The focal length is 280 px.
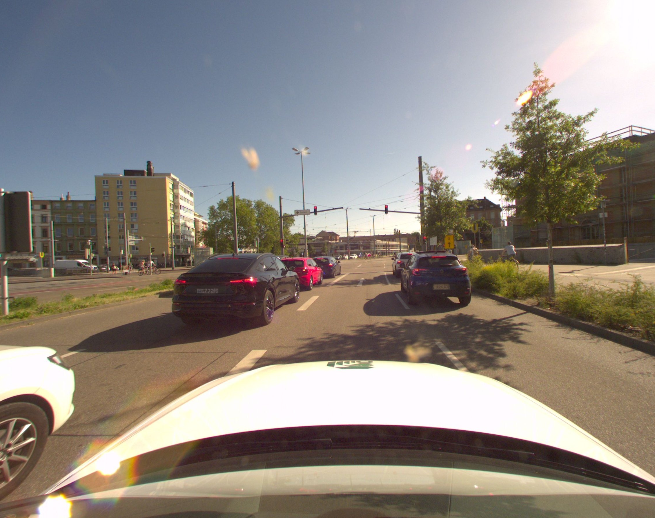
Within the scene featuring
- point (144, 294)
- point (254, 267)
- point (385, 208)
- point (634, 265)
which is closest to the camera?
point (254, 267)

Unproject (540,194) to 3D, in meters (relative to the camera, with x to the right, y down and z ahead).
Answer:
(6.05, -1.79, 7.52)

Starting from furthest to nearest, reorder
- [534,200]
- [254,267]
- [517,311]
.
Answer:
[534,200] > [517,311] > [254,267]

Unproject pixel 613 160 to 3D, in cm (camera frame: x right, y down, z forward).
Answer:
(683, -231, 618)

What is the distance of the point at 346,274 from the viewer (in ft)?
70.2

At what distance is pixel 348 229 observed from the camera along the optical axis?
2974 inches

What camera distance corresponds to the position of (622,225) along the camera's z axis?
2958 cm

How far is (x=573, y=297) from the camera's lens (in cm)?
576

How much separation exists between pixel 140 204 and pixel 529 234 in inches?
3247

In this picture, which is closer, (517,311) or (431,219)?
(517,311)

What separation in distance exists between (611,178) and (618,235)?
22.0 feet

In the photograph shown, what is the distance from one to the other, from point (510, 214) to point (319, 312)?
6089 mm

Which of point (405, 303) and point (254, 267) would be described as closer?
point (254, 267)

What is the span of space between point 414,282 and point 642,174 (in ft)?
129

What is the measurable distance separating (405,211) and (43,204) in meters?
86.4

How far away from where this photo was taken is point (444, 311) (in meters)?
7.13

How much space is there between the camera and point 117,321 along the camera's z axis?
7.21 meters

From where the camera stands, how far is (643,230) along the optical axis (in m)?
28.5

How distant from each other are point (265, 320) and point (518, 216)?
7.38 metres

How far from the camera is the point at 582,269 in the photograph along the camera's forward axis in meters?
15.3

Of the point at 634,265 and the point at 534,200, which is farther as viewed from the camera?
the point at 634,265

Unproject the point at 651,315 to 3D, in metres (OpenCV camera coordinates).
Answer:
(5.35, 0.92, 4.28)

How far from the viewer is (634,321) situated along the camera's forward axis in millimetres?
4764
